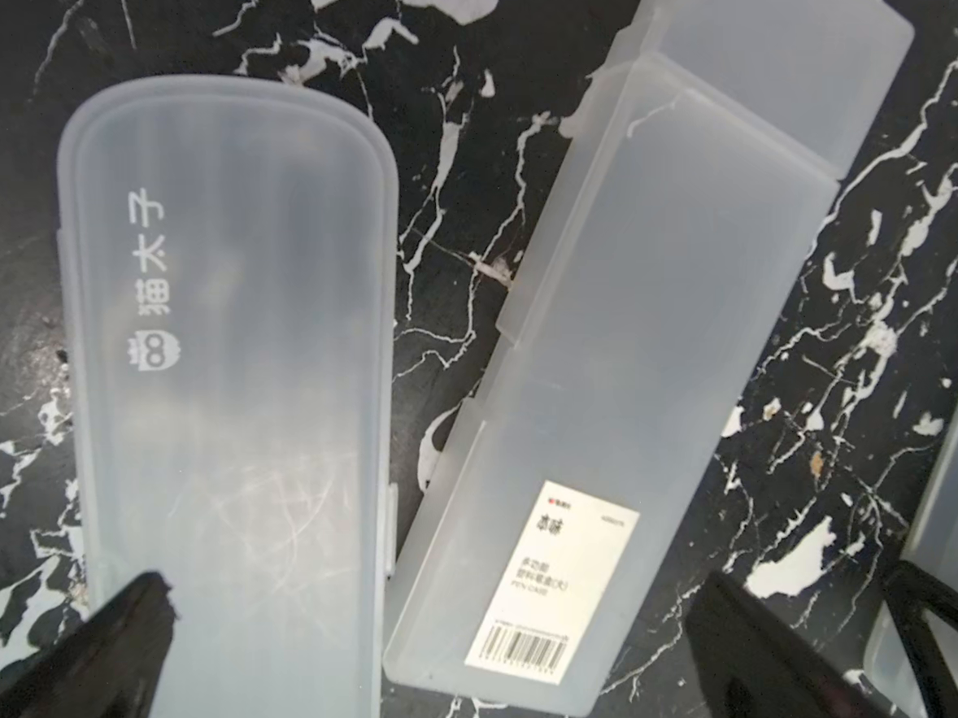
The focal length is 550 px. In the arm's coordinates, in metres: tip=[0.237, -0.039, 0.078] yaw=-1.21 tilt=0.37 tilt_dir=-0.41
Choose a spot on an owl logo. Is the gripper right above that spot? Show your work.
Owl logo: pixel (156, 351)
Spot straight below the gripper: (381, 444)
Error right in the picture ~ -0.052 m
Error up in the picture ~ 0.030 m
Picture right, in the arm's axes = (cos(yaw), sin(yaw)) = (cos(-1.21), sin(-1.21)) = (0.353, -0.936)
Picture up, in the arm's axes = (-sin(yaw), cos(yaw)) = (0.936, 0.353)
Move = error right * picture right + error up * picture up = -0.052 * (0.353, -0.936) + 0.030 * (0.936, 0.353) = (0.010, 0.059) m
Goal = tip + move = (0.237, -0.039) + (0.010, 0.059) = (0.247, 0.020) m
Length of the move = sqrt(0.010**2 + 0.059**2) = 0.060 m
Lined up (within 0.02 m)? 0.060 >= 0.02, so no
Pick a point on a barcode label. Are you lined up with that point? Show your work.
Barcode label: pixel (553, 582)
Spot straight below the gripper: (381, 444)
Error right in the picture ~ 0.046 m
Error up in the picture ~ -0.038 m
Picture right, in the arm's axes = (cos(yaw), sin(yaw)) = (cos(-1.21), sin(-1.21)) = (0.353, -0.936)
Picture up, in the arm's axes = (-sin(yaw), cos(yaw)) = (0.936, 0.353)
Move = error right * picture right + error up * picture up = 0.046 * (0.353, -0.936) + (-0.038) * (0.936, 0.353) = (-0.019, -0.056) m
Goal = tip + move = (0.237, -0.039) + (-0.019, -0.056) = (0.218, -0.095) m
Length of the move = sqrt((-0.019)**2 + (-0.056)**2) = 0.059 m
Lined up (within 0.02 m)? 0.059 >= 0.02, so no
